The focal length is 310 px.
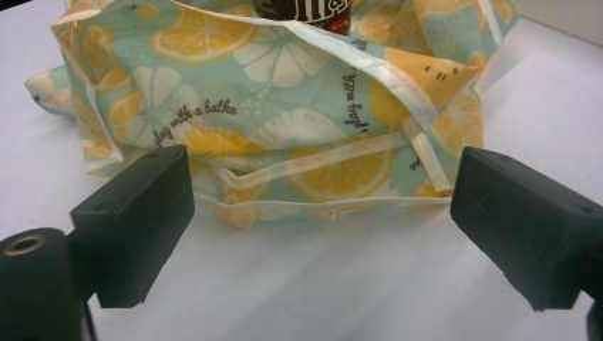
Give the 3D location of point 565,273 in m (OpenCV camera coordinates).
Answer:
(0.057, 0.022, 0.066)

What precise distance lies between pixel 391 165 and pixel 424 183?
0.018 m

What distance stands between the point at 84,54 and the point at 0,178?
0.097 metres

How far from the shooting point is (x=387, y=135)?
144mm

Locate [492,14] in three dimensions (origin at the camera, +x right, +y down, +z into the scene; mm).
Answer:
(104, -85, 167)

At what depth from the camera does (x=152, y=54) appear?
134mm

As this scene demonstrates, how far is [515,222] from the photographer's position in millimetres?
75

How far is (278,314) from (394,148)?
0.295 feet

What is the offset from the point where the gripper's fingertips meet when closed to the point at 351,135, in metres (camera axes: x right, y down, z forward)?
(0.010, -0.016, 0.010)

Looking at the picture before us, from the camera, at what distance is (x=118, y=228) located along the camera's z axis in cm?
6.4

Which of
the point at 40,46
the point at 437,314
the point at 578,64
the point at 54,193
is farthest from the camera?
the point at 40,46

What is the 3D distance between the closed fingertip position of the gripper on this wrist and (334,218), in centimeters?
4.0

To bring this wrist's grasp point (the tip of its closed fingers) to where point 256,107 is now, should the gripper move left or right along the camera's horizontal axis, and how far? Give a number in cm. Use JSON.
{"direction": "left", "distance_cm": 2.8}

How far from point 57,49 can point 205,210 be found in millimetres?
224

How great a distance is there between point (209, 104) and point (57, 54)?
0.216 metres

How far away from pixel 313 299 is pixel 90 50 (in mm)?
150

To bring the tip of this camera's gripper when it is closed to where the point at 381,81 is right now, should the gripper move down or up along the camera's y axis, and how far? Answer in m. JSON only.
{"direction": "up", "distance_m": 0.032}

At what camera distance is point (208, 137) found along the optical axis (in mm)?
128

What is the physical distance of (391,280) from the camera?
12.6cm

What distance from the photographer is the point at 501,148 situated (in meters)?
0.162

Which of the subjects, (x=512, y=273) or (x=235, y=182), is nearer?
(x=512, y=273)

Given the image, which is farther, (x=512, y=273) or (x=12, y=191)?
(x=12, y=191)

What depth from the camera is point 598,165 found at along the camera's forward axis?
151mm

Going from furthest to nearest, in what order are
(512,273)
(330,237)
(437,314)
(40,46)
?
1. (40,46)
2. (330,237)
3. (437,314)
4. (512,273)

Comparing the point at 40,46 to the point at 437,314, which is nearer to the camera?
the point at 437,314

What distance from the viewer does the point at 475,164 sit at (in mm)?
87

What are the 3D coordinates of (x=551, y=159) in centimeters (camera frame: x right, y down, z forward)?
(12.7, -0.6, 15.5)
